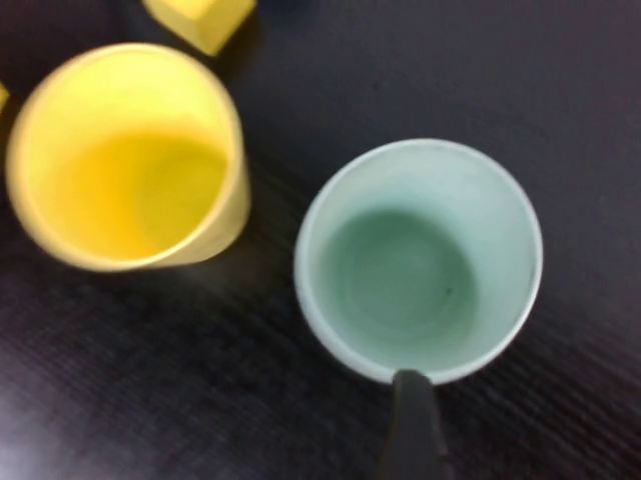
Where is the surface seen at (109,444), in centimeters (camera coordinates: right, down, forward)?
(-9.0, 8.8, 27.1)

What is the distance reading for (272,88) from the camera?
0.952ft

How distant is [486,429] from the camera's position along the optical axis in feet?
0.30

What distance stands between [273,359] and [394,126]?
121mm

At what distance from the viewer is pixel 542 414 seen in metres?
0.27

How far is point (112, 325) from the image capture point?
27.9 cm

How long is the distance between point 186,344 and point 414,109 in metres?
0.15

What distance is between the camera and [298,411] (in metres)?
0.27

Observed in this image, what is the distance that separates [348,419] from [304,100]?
0.490 feet

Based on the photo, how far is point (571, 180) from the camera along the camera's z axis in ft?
0.91

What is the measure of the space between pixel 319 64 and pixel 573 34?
4.73 inches

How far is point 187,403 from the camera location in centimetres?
27.3

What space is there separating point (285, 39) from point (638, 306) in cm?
20.4

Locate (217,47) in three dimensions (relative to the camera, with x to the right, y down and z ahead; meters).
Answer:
(-0.046, -0.098, 0.298)

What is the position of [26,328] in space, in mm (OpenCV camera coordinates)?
(-131, 37, 280)

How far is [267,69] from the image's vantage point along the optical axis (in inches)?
11.49

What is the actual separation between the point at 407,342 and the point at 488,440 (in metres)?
0.17

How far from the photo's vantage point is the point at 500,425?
0.302ft
